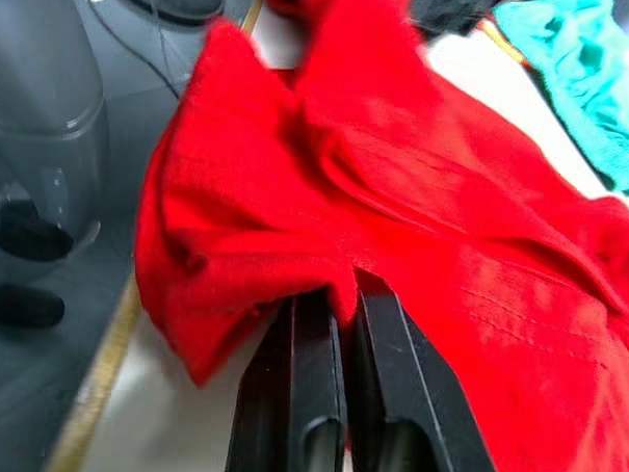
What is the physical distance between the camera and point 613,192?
29.0 centimetres

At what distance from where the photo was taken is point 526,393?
0.106 meters

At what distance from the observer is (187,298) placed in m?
0.072

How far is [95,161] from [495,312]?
399 mm

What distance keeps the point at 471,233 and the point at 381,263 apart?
0.128 ft

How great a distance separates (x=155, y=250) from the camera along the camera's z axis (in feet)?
0.278

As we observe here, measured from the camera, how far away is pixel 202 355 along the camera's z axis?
0.079 m

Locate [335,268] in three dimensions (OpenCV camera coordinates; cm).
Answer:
(0.4, 0.6, 7.2)

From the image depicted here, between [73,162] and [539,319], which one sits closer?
[539,319]

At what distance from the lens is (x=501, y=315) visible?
115 mm

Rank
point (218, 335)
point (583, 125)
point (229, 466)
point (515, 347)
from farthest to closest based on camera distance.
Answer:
1. point (583, 125)
2. point (515, 347)
3. point (218, 335)
4. point (229, 466)

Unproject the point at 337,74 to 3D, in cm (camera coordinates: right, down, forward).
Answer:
(0.8, -5.5, 13.7)

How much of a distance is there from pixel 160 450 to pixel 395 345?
2.38 inches

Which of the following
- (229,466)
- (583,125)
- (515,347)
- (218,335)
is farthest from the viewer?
(583,125)

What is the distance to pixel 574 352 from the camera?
0.391ft

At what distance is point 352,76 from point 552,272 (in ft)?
0.319

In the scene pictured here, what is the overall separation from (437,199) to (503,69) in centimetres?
21.7

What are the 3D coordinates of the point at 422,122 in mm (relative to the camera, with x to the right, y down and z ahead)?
(38, -40, 145)

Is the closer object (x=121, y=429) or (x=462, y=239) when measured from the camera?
(x=121, y=429)

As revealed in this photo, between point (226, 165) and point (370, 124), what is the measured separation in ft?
0.189

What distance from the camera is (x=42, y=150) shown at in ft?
1.162

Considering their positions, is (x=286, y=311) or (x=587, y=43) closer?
(x=286, y=311)

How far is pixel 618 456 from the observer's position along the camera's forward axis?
0.378ft
